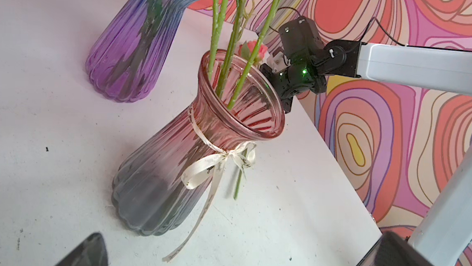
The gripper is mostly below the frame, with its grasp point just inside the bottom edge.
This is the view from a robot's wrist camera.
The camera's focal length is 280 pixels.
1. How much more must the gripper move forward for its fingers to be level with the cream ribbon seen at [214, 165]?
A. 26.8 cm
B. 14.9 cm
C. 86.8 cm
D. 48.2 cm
B
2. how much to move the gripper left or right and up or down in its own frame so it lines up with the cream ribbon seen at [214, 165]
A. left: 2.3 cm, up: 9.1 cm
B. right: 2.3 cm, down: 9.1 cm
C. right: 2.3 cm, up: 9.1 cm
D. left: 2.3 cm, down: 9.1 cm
D
